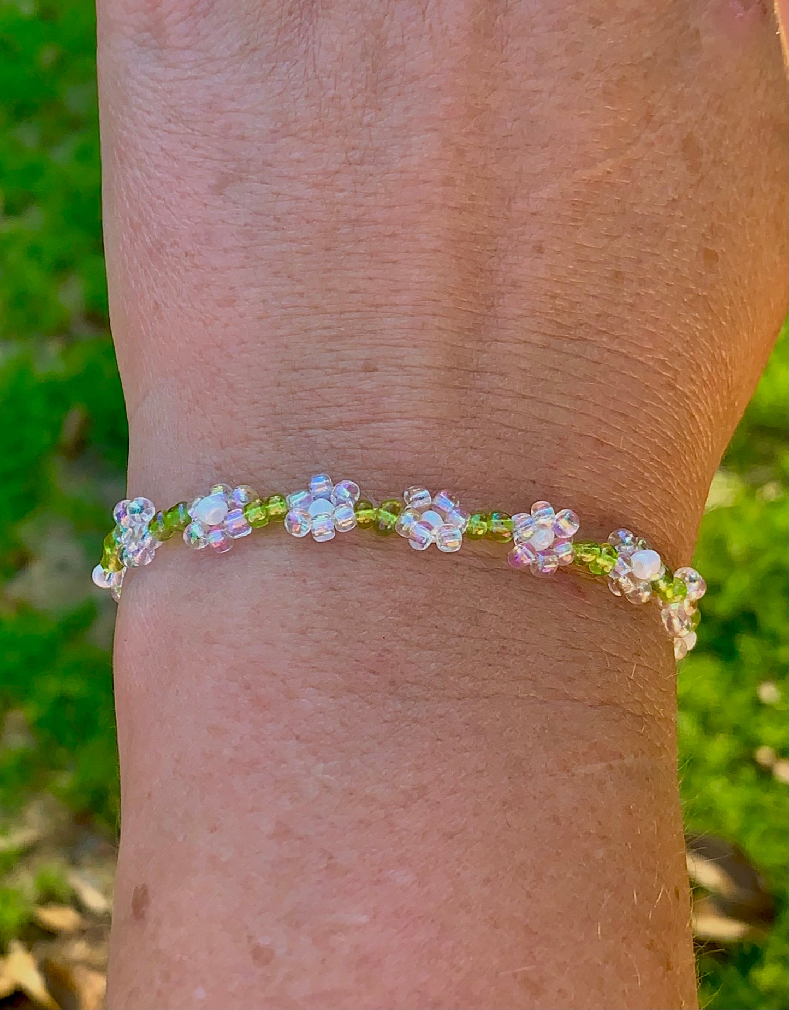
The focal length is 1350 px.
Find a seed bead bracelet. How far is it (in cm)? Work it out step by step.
Pixel: (411, 524)
Edge pixels: (113, 509), (699, 575)
Size in pixels = sqrt((699 - 113)^2 + (575 - 509)^2) = 590 px
Physical size ≈ 6.1 cm
Depth = focal length * physical size / size in pixels = 1350 * 6.1 / 590 = 14.0 cm
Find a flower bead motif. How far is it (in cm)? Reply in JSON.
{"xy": [322, 508], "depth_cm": 13.7}
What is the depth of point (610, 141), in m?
0.155
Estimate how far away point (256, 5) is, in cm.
15.9
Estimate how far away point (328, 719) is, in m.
0.132
